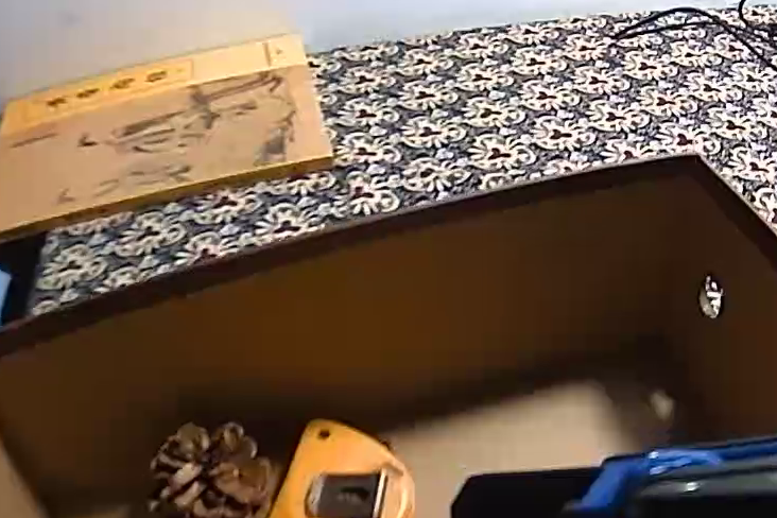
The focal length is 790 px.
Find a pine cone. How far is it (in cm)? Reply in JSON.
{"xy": [207, 472], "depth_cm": 31.0}
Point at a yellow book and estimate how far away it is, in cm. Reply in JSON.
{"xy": [150, 139], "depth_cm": 52.5}
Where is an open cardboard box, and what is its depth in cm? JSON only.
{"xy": [617, 281], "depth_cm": 32.2}
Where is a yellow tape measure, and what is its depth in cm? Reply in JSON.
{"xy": [340, 498], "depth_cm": 31.0}
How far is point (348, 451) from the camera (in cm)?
32.4
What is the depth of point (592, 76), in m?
0.514
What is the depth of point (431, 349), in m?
0.332
